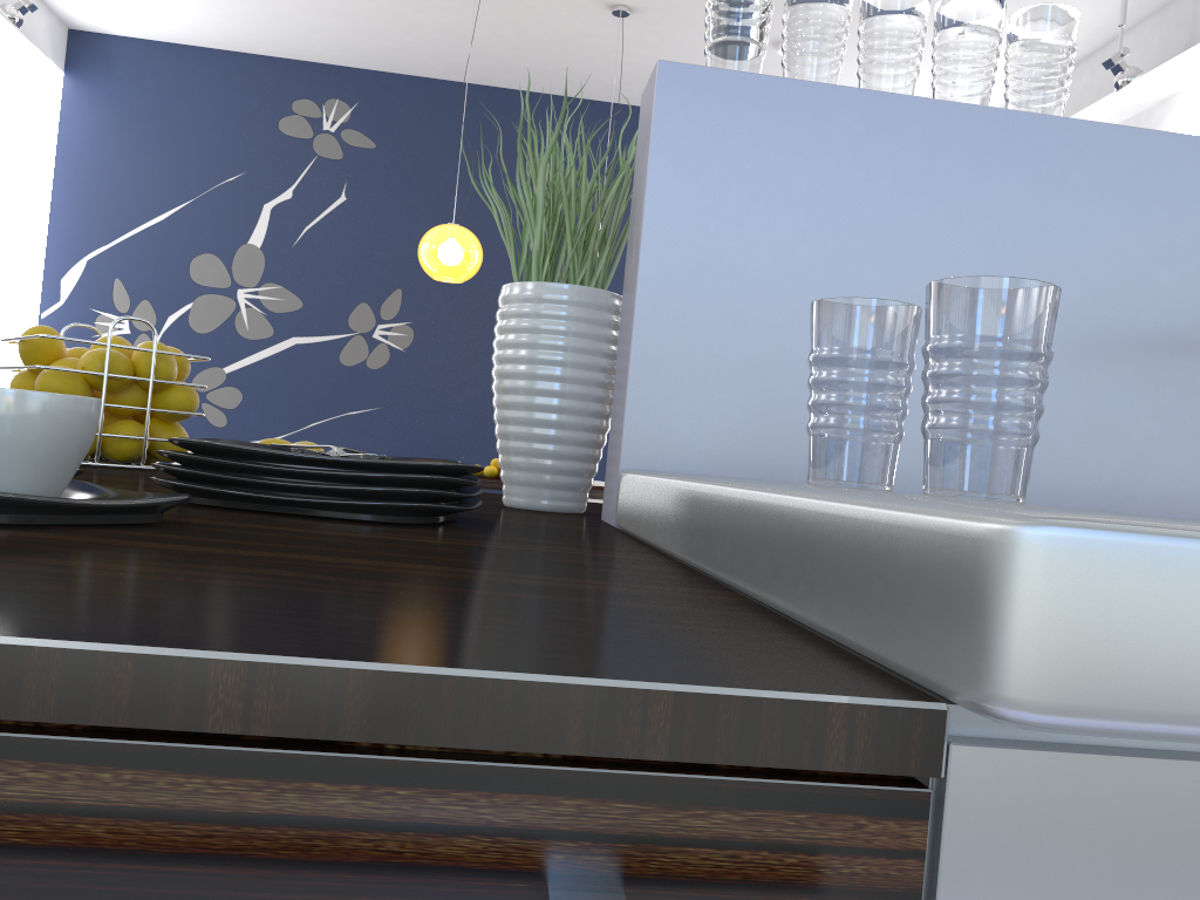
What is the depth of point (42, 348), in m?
1.216
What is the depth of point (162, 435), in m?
1.250
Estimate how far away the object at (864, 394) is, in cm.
67.8
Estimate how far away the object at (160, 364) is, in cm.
124.1
